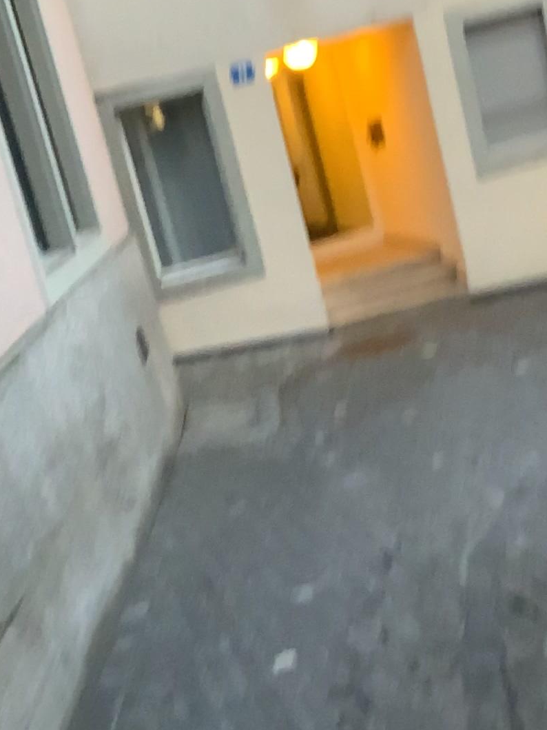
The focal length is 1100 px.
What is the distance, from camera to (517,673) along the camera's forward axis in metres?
3.46

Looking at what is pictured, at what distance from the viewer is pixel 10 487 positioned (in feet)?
11.9

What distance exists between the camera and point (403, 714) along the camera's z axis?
338 cm

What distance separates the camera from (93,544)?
4.65m

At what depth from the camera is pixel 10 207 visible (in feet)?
15.6

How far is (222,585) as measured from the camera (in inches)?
192

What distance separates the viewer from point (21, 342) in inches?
164

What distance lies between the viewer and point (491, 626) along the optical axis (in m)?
3.86
